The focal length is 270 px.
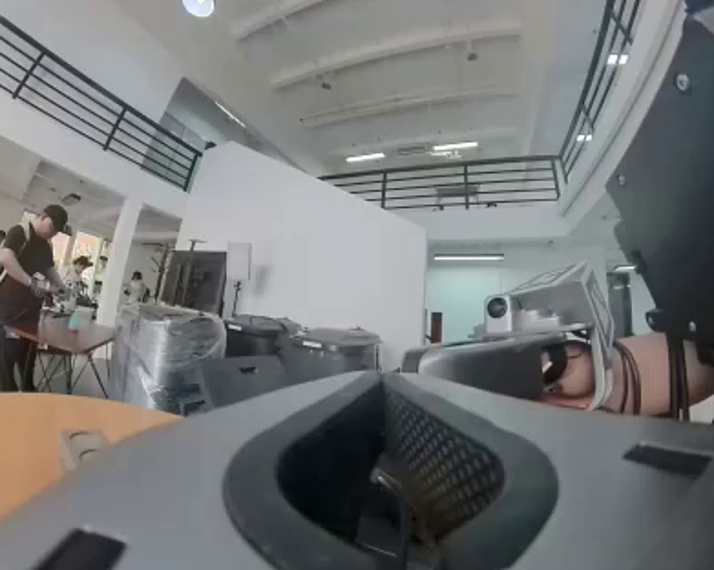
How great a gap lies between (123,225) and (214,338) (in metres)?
3.592

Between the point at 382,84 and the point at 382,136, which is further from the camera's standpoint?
the point at 382,136

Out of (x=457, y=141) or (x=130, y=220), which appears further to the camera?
(x=457, y=141)

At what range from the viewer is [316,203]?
3.356 m

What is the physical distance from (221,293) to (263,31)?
5.279m

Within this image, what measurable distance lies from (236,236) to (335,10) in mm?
4523

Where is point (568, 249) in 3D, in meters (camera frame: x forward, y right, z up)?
(4.464, 4.114, 0.545)

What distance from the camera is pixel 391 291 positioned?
2860mm

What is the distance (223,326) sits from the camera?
1.929 meters

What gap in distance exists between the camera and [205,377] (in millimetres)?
1271

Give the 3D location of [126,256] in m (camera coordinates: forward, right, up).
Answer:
(3.853, -3.776, 0.304)

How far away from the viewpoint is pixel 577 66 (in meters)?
3.092

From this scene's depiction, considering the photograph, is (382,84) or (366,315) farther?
(382,84)

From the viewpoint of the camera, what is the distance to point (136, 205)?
3.809 m

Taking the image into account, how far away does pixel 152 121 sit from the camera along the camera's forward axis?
3769 mm

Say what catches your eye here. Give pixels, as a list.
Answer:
- box [84,446]

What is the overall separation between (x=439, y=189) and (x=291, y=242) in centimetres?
279.2

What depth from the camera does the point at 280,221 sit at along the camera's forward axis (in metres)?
3.559
